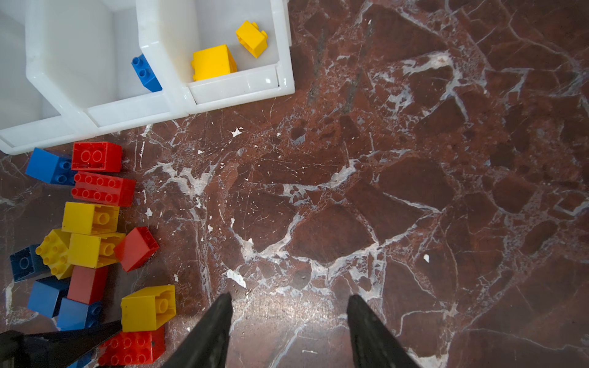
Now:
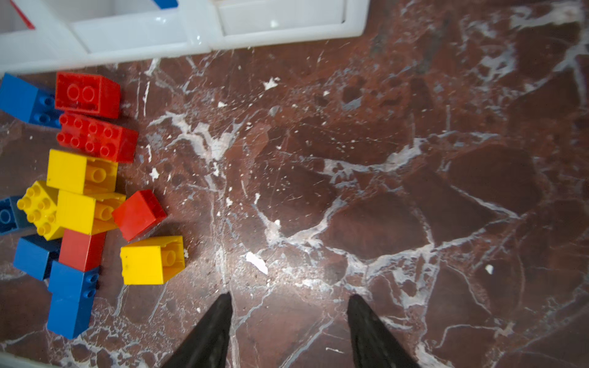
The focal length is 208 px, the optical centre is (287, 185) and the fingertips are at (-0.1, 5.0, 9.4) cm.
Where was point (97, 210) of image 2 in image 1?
[102, 247]
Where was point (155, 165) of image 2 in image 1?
[149, 205]
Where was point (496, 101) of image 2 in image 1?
[404, 125]
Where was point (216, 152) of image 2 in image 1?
[198, 189]
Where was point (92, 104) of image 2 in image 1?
[100, 163]
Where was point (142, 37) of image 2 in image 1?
[138, 112]
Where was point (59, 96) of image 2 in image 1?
[74, 160]
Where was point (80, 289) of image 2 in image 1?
[85, 321]
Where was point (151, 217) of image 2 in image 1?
[146, 249]
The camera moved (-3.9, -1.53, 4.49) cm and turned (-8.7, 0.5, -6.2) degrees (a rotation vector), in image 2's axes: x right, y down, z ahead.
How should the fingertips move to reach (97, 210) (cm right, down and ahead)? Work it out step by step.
Match in image 1: (102, 247)
Lens distortion: small, but non-square pixels can throw off triangulation
Estimated depth ≈ 18.9 cm
Right of the camera = (x - centre x) * depth / focal length = (97 - 287) * 18.9 / 208 = -17.3 cm
Down from the camera = (y - centre y) * depth / focal length = (210 - 185) * 18.9 / 208 = 2.3 cm
Offset = (right, down, depth) - fingertips = (-17.3, 2.3, 18.9) - (-0.1, 5.0, 9.4) = (-17.2, -2.7, 9.5) cm
If I closed now, would that point be between the fingertips? no
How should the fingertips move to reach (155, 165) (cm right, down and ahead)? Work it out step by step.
Match in image 1: (149, 205)
Lens distortion: small
Without the rotation = (149, 205) rotated by (8.7, -0.5, 6.2) degrees = (146, 158)
Shift in x = 146 - 155 = -9 px, too small to triangulate
Estimated depth ≈ 21.0 cm
Right of the camera = (x - centre x) * depth / focal length = (155 - 287) * 21.0 / 208 = -13.3 cm
Down from the camera = (y - centre y) * depth / focal length = (165 - 185) * 21.0 / 208 = -2.0 cm
Offset = (right, down, depth) - fingertips = (-13.3, -2.0, 21.0) - (-0.1, 5.0, 9.4) = (-13.2, -7.0, 11.6) cm
If I closed now, would that point be between the fingertips? no
